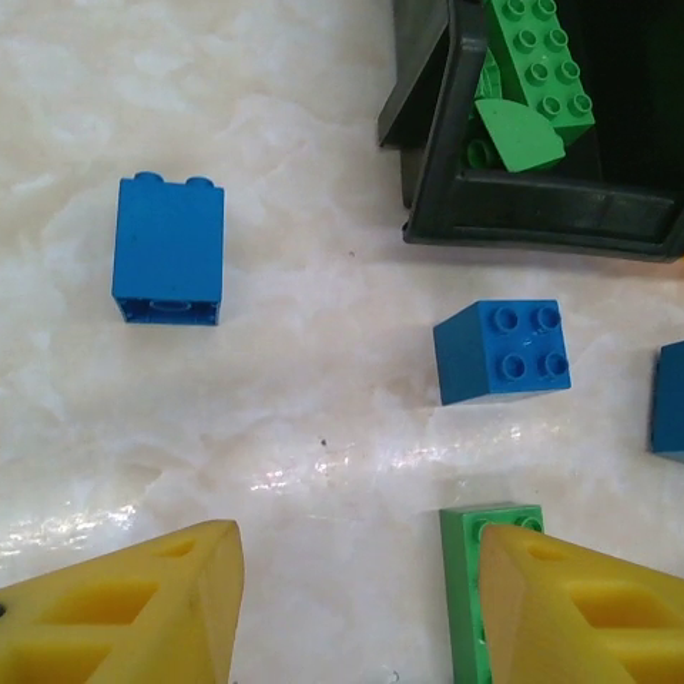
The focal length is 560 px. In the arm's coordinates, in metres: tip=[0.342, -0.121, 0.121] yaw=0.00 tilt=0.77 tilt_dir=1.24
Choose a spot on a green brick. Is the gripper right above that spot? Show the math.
Green brick: at (463, 587)
Going straight down, the gripper lands at: (268, 524)
Offset right in the image ≈ 0.066 m
Offset up in the image ≈ -0.021 m
Image right, in the arm's axes = (cos(yaw), sin(yaw)) = (cos(0.00), sin(0.00)) = (1.000, 0.000)
Image up, in the arm's axes = (-sin(yaw), cos(yaw)) = (0.000, 1.000)
Move = offset right · image right + offset up · image up = 0.066 · (1.000, 0.000) + (-0.021) · (0.000, 1.000) = (0.066, -0.021) m
New position = tip + move = (0.342, -0.121) + (0.066, -0.021) = (0.408, -0.142) m
Length of the move = √(0.066² + (-0.021)²) = 0.069 m
Lined up (within 0.02 m)? 0.069 ≥ 0.02, so no
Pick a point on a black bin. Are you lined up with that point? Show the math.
Black bin: at (552, 214)
Going straight down, the gripper lands at: (268, 524)
Offset right in the image ≈ 0.093 m
Offset up in the image ≈ 0.111 m
Image right, in the arm's axes = (cos(yaw), sin(yaw)) = (cos(0.00), sin(0.00)) = (1.000, 0.000)
Image up, in the arm's axes = (-sin(yaw), cos(yaw)) = (0.000, 1.000)
Move = offset right · image right + offset up · image up = 0.093 · (1.000, 0.000) + 0.111 · (0.000, 1.000) = (0.093, 0.111) m
New position = tip + move = (0.342, -0.121) + (0.093, 0.111) = (0.435, -0.010) m
Length of the move = √(0.093² + 0.111²) = 0.145 m
Lined up (within 0.02 m)? 0.145 ≥ 0.02, so no
